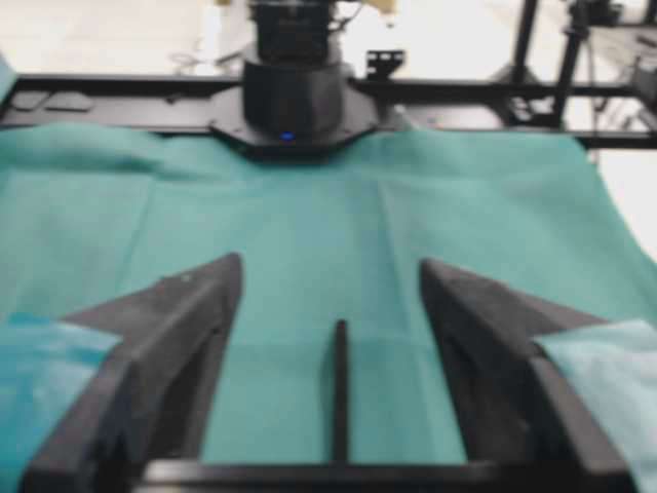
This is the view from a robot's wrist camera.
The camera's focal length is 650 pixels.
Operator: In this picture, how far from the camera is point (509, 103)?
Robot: 879 mm
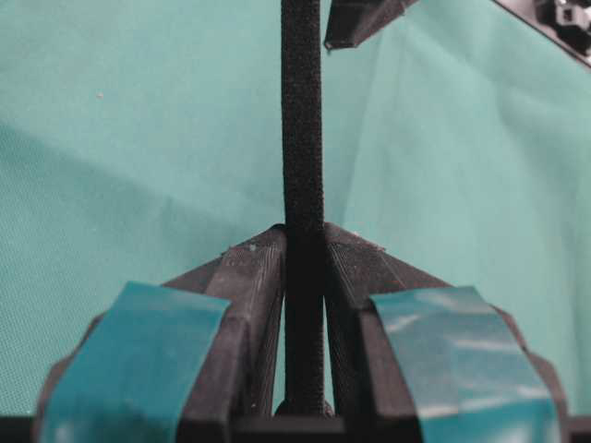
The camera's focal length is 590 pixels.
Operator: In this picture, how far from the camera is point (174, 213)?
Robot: 303 mm
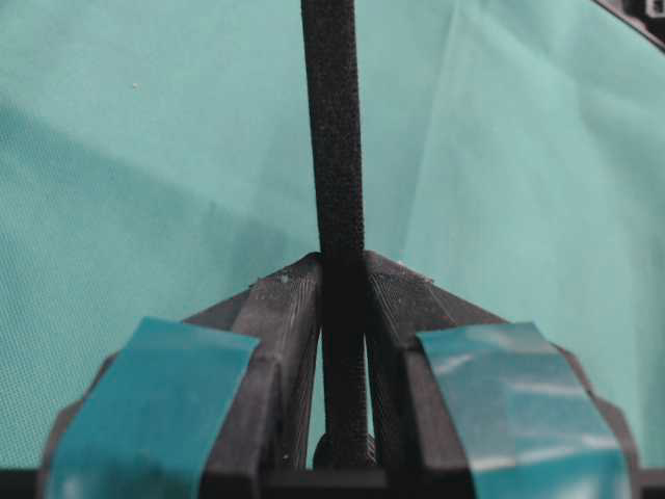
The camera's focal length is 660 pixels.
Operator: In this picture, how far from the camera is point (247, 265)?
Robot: 311 mm
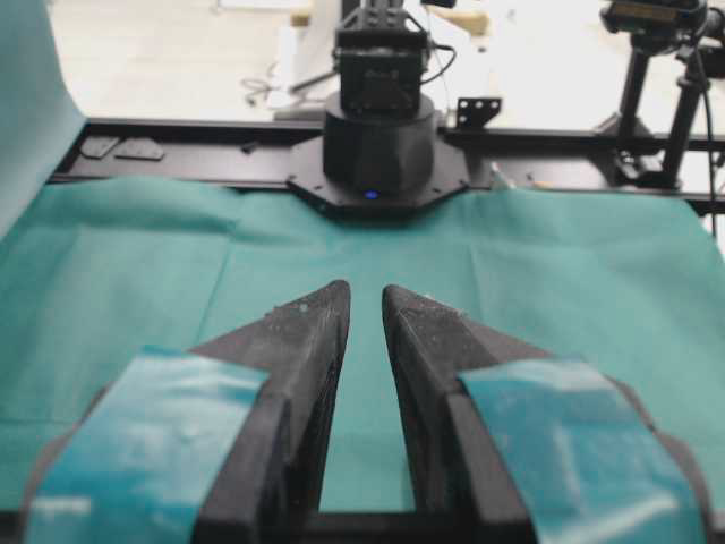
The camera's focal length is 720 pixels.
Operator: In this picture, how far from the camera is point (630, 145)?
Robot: 900 mm
